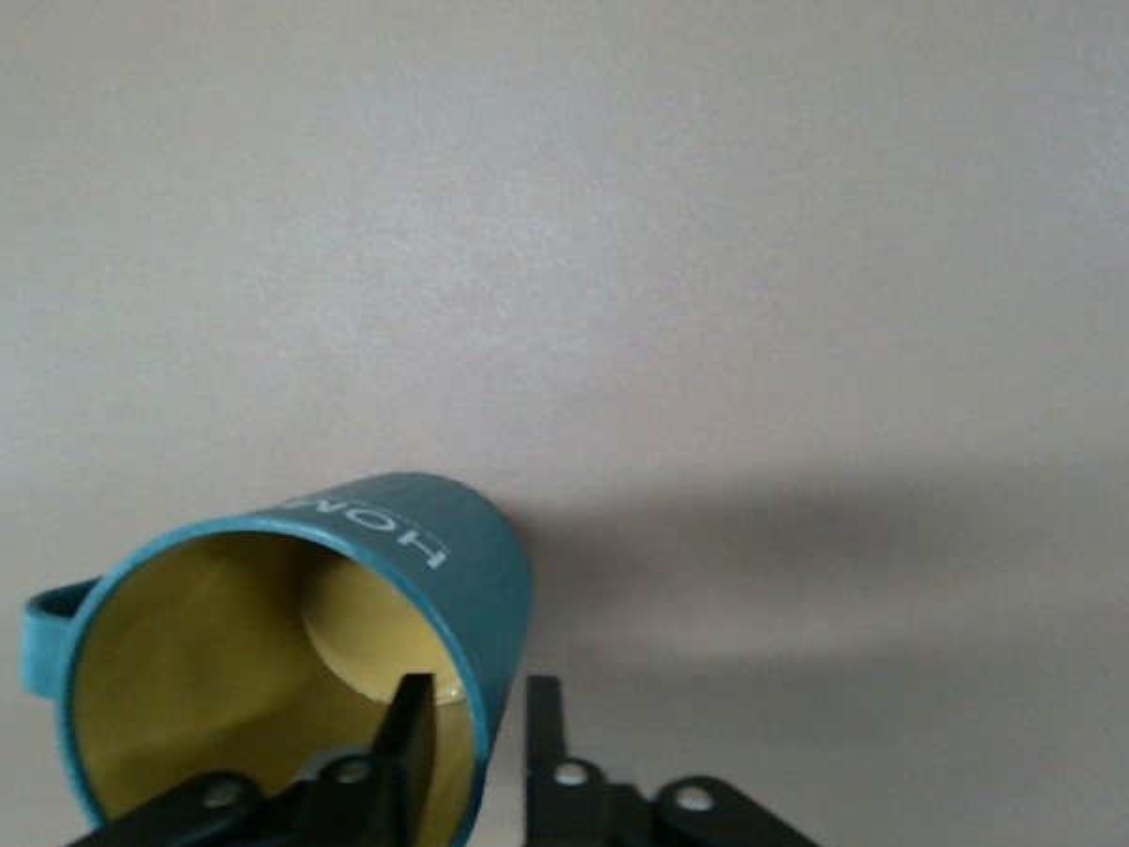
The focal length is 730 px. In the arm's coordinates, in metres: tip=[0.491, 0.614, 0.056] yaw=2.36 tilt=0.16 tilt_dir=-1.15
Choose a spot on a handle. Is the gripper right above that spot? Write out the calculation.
Handle: at (51, 610)
Going straight down, the gripper lands at: (483, 719)
Gap right in the image ≈ -0.104 m
Gap up in the image ≈ 0.024 m
Image right, in the arm's axes = (cos(yaw), sin(yaw)) = (cos(2.36), sin(2.36)) = (-0.710, 0.704)
Image up, in the arm's axes = (-sin(yaw), cos(yaw)) = (-0.704, -0.710)
Move = gap right · image right + gap up · image up = -0.104 · (-0.710, 0.704) + 0.024 · (-0.704, -0.710) = (0.057, -0.090) m
Target = tip + move = (0.491, 0.614) + (0.057, -0.090) = (0.548, 0.524) m
Distance to move = √(0.057² + (-0.090)²) = 0.107 m
Lined up (within 0.02 m)? 0.107 ≥ 0.02, so no
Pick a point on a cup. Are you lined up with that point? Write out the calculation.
Cup: at (249, 644)
Going straight down, the gripper lands at: (483, 719)
Gap right in the image ≈ -0.068 m
Gap up in the image ≈ 0.009 m
Image right, in the arm's axes = (cos(yaw), sin(yaw)) = (cos(2.36), sin(2.36)) = (-0.710, 0.704)
Image up, in the arm's axes = (-sin(yaw), cos(yaw)) = (-0.704, -0.710)
Move = gap right · image right + gap up · image up = -0.068 · (-0.710, 0.704) + 0.009 · (-0.704, -0.710) = (0.042, -0.054) m
Target = tip + move = (0.491, 0.614) + (0.042, -0.054) = (0.533, 0.560) m
Distance to move = √(0.042² + (-0.054)²) = 0.068 m
Lined up (within 0.02 m)? 0.068 ≥ 0.02, so no
